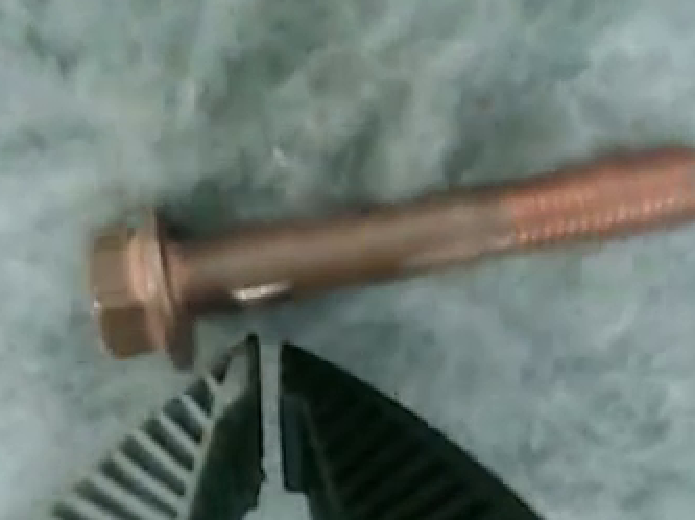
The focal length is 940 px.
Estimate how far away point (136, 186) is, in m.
0.11
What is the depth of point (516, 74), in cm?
11.1
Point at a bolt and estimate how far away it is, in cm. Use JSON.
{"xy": [393, 241], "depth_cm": 11.4}
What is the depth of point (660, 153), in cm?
11.3
